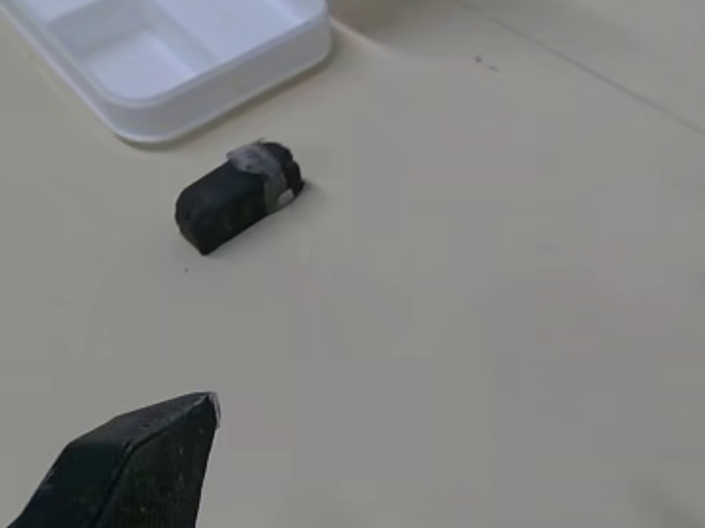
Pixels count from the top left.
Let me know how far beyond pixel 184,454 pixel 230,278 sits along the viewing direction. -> 0.132 m
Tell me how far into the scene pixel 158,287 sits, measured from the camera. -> 0.222 m
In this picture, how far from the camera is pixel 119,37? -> 0.276 m
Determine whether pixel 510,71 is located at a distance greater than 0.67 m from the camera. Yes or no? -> no
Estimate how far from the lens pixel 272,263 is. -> 0.225 m
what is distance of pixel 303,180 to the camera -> 0.244 m
